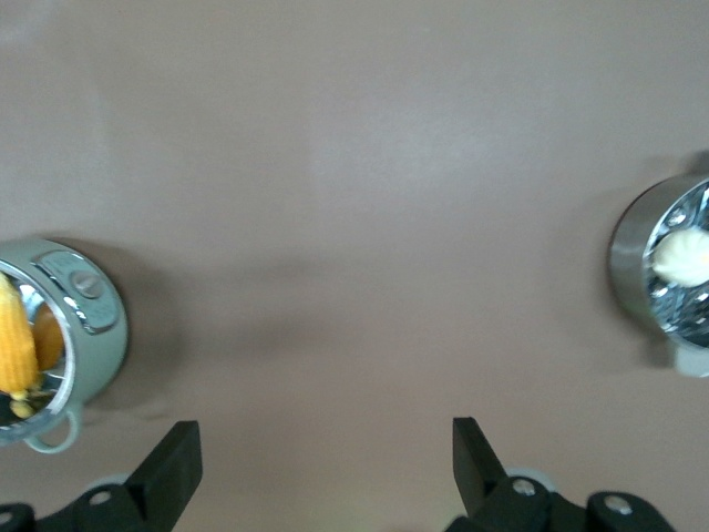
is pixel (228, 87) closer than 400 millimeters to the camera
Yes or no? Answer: No.
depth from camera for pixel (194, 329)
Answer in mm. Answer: 624 millimeters.
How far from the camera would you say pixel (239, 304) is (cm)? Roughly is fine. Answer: 62 centimeters.
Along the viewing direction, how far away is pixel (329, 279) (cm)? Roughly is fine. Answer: 61 centimeters.
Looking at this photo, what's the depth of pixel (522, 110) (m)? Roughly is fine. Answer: 0.57 meters.
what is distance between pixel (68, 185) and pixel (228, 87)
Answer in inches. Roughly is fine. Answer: 10 inches.
